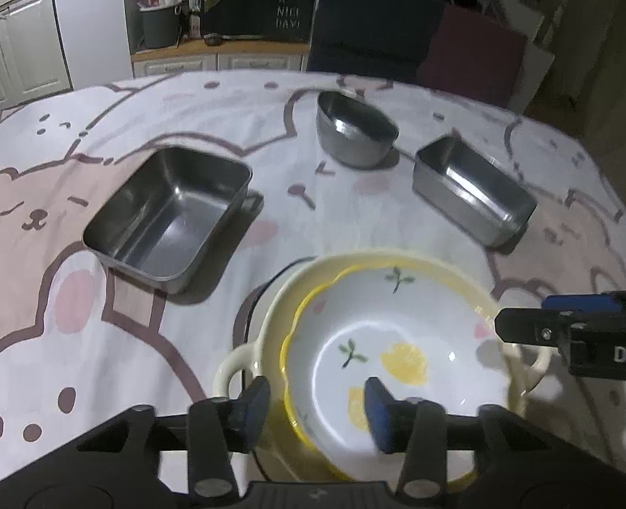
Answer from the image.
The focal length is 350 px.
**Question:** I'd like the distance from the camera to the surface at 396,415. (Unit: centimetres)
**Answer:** 9.4 cm

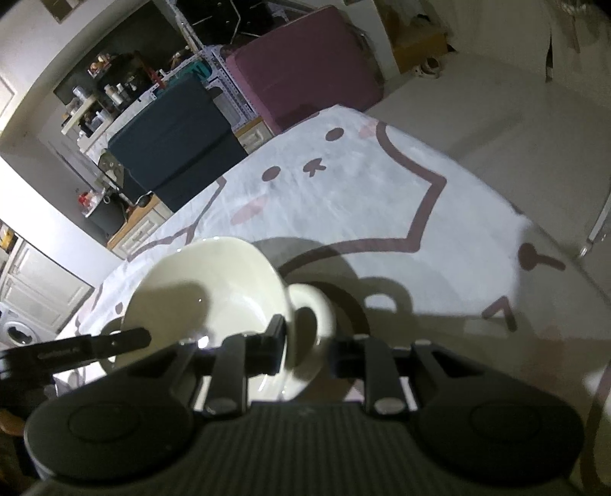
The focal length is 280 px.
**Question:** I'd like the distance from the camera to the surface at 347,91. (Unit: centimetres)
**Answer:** 164.9 cm

